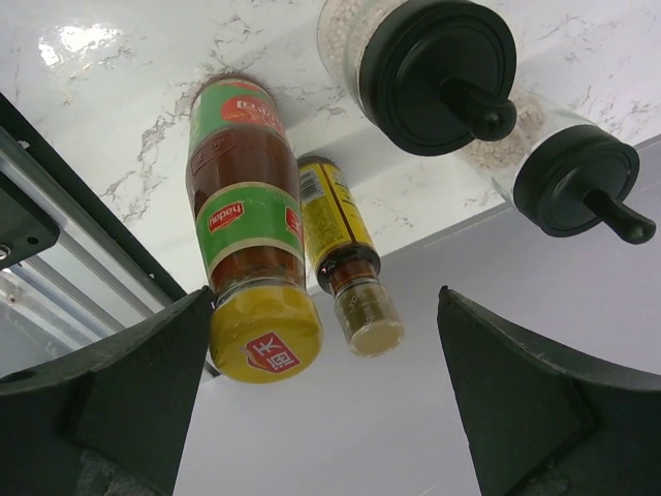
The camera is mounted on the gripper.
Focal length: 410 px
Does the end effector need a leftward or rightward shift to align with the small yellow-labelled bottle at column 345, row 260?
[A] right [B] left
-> [A]
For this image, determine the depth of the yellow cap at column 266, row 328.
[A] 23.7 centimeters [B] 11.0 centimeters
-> [B]
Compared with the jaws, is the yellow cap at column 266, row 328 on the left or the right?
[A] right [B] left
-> [B]
